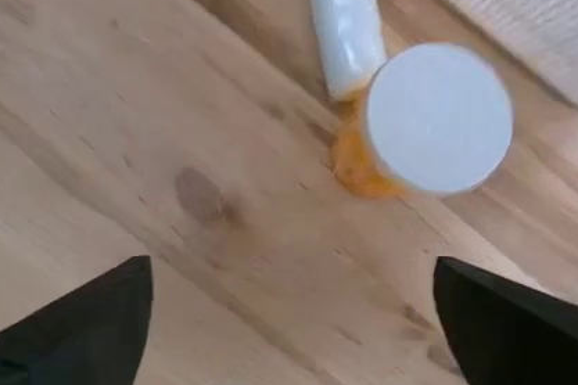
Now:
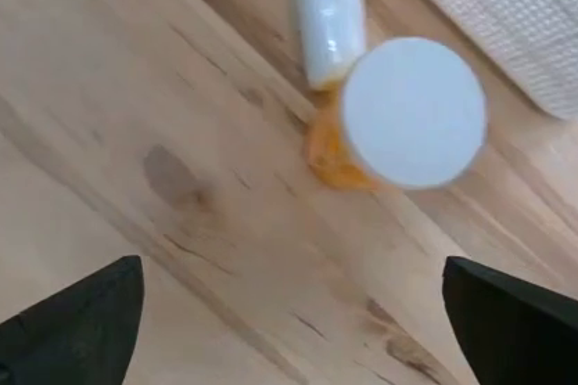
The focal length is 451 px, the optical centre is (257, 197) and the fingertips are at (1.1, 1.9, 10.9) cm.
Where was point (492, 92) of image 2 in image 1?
[518, 89]
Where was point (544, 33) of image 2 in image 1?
[566, 26]
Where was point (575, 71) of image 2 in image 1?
out of view
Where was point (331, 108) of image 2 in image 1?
[355, 120]
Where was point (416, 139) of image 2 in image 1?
[444, 144]
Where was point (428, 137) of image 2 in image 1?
[456, 142]
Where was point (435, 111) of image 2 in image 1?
[461, 115]
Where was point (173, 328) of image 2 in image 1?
[210, 343]
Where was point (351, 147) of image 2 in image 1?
[377, 157]
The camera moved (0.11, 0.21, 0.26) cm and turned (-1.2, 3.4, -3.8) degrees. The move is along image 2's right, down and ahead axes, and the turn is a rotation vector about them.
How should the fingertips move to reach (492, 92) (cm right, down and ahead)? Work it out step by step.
Match in image 1: (518, 89)
Lens distortion: small
With the camera's turn undone = (518, 89) rotated by (1.2, -3.4, 3.8) degrees = (491, 99)
Shift in y = 99 - 92 = 7 px, too small to triangulate
Estimated depth ≈ 20.8 cm
Right of the camera ≈ 11.0 cm
Down from the camera ≈ -4.9 cm
Offset = (right, down, depth) - fingertips = (11.0, -4.9, 20.8) - (1.1, 1.9, 10.9) = (9.9, -6.8, 9.9) cm
Between the fingers? no
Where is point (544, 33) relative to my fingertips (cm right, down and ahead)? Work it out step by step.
Match in image 1: (566, 26)
Lens distortion: small
With the camera's turn undone = (566, 26) rotated by (1.2, -3.4, 3.8) degrees = (541, 41)
Shift in y = 41 - 33 = 8 px, too small to triangulate
Estimated depth ≈ 16.7 cm
Right of the camera ≈ 10.8 cm
Down from the camera ≈ -6.1 cm
Offset = (right, down, depth) - fingertips = (10.8, -6.1, 16.7) - (1.1, 1.9, 10.9) = (9.7, -8.0, 5.8) cm
Between the fingers? no
